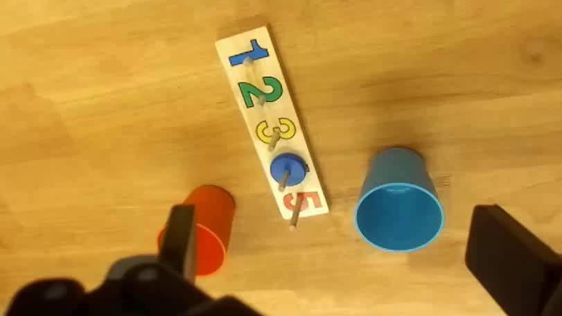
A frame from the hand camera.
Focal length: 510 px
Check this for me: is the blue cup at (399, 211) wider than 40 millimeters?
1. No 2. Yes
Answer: 2. Yes
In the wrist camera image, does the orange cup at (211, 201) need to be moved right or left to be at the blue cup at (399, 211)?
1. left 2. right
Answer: 2. right
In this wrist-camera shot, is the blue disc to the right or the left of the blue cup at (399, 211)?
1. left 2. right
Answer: 1. left
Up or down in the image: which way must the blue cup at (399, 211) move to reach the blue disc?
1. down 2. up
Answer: 2. up
